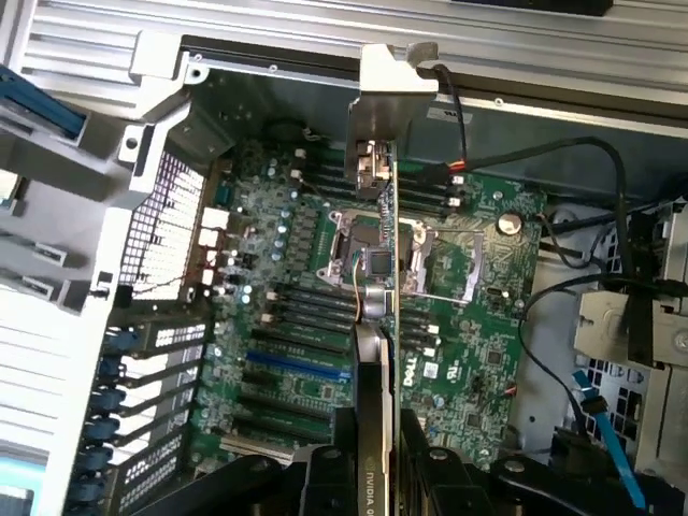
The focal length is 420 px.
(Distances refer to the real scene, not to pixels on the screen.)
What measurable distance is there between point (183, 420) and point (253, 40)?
1.280ft

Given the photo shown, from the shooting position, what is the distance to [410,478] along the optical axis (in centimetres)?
10.3

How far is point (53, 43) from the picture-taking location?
1.549 feet

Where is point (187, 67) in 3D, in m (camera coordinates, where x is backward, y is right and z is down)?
(-0.268, -0.099, -0.125)

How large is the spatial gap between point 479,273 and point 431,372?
0.348ft

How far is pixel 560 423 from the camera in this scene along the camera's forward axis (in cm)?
37.8

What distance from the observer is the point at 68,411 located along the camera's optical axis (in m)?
0.25

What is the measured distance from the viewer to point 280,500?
0.09 m

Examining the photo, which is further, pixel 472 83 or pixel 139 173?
pixel 139 173

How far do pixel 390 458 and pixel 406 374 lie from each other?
270mm

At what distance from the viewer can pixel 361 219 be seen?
39.9 centimetres

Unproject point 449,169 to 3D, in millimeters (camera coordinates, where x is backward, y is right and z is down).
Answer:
(-260, 66, -58)

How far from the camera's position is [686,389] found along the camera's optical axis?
11.24 inches

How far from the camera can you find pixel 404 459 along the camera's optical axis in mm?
113

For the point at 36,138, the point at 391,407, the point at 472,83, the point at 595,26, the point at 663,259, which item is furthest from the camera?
the point at 36,138

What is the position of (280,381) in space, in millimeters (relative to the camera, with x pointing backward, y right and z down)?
(-395, -59, 110)

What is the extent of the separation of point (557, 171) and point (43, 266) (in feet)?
1.65

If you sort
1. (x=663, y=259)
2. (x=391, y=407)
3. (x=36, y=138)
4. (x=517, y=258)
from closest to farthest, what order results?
1. (x=391, y=407)
2. (x=663, y=259)
3. (x=517, y=258)
4. (x=36, y=138)

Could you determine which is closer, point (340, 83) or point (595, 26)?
point (340, 83)

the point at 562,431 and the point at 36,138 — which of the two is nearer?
the point at 562,431

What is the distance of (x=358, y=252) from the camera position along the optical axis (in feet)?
1.29

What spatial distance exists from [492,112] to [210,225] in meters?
0.26

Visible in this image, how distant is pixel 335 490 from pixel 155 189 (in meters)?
0.27
